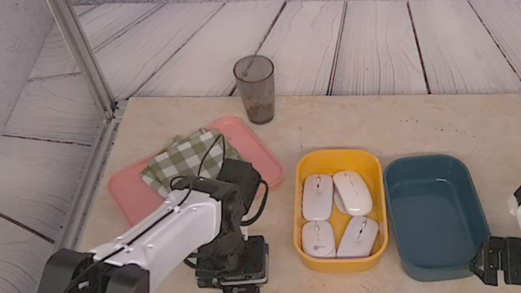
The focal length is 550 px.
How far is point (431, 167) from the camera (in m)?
1.042
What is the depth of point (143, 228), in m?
0.559
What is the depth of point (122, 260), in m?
0.500
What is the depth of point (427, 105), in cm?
124.7
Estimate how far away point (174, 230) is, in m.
0.584
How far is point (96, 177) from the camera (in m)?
1.137
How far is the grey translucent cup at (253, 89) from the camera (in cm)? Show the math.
Actual size ≈ 15.0 cm
Edge pixels: (253, 54), (253, 124)
Apparent size = 124 − 54 = 70 px
Depth = focal length × actual size / apparent size = 550 × 15.0 / 70 = 117.9 cm
